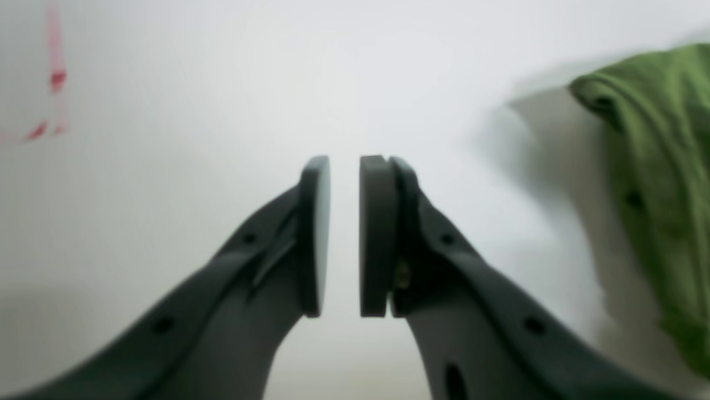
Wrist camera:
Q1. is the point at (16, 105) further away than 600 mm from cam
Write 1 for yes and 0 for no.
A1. 0

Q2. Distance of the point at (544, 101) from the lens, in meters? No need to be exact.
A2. Around 0.27 m

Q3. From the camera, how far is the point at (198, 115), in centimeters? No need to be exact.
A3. Around 26 cm

